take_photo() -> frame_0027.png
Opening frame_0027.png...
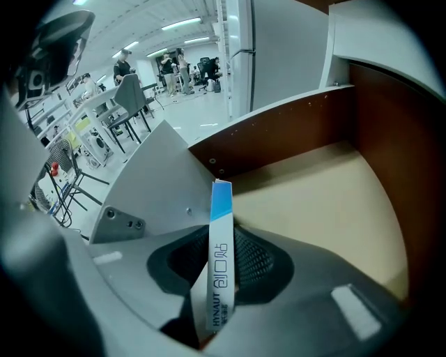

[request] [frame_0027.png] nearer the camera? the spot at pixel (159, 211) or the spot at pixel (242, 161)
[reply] the spot at pixel (159, 211)
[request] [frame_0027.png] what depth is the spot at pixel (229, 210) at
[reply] 9.8 cm
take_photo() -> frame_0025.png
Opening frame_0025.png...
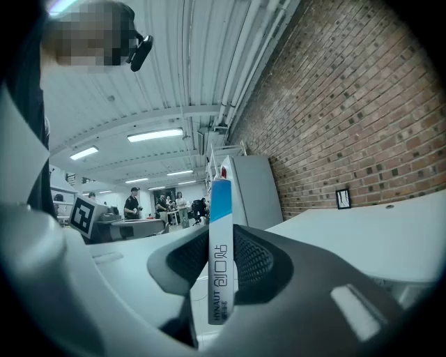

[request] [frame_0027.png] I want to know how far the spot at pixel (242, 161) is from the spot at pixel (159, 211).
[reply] 13.8 cm
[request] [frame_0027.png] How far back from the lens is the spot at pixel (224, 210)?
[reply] 9.8 cm
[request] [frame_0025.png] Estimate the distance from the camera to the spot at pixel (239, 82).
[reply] 121.7 cm
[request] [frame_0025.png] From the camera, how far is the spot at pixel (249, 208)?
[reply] 110.3 cm
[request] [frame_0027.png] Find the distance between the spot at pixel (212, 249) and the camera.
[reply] 8.8 cm
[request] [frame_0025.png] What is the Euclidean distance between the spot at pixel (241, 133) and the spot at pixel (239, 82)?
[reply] 100.7 cm
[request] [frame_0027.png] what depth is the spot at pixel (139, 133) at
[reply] 139.6 cm
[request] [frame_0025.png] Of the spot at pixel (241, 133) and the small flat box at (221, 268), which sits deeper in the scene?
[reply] the spot at pixel (241, 133)
